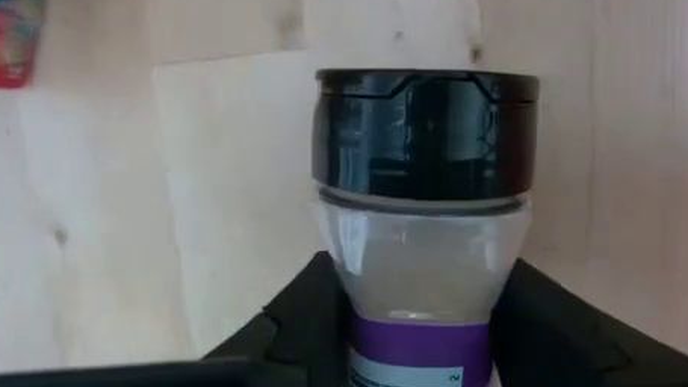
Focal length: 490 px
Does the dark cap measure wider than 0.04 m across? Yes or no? No
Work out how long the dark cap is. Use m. 0.038 m
